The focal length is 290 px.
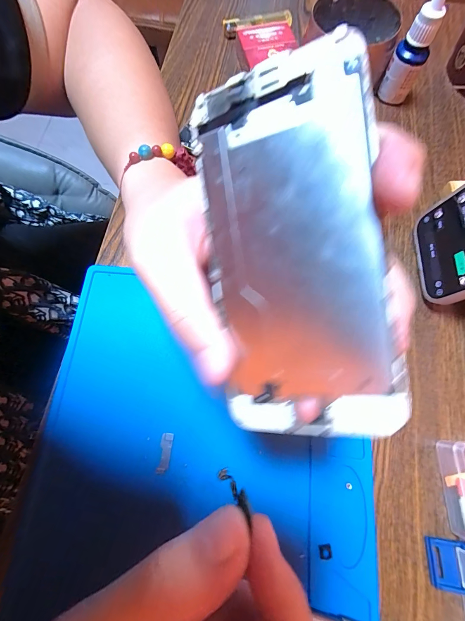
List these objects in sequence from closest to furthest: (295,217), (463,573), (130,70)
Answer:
(295,217) < (463,573) < (130,70)

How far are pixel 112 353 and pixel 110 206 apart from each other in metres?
0.439

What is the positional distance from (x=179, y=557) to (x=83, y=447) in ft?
0.467

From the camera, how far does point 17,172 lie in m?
0.501

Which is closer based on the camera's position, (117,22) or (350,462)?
(350,462)

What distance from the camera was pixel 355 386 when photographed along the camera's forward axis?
10.3 cm

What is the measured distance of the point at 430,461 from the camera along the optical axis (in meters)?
0.201

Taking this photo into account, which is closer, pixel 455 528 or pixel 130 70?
pixel 455 528

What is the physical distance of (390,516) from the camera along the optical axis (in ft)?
0.629

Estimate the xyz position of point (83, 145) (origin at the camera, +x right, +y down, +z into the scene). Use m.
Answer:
(-0.266, -0.294, 0.513)

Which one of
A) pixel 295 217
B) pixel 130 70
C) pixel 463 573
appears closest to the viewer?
pixel 295 217

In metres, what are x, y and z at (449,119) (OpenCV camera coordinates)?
(0.220, -0.194, 0.293)

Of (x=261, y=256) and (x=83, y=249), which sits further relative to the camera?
(x=83, y=249)

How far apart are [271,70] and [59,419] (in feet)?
0.789

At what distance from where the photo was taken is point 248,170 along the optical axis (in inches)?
4.22

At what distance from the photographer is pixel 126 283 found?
24.1cm

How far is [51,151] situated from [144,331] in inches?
18.53

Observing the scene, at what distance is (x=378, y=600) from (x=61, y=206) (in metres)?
0.656

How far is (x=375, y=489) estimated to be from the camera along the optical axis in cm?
19.6

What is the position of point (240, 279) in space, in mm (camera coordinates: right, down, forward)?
(3, -12, 114)

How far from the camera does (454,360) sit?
22.2 centimetres

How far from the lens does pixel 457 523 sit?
0.613 ft

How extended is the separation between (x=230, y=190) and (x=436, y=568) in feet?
0.837
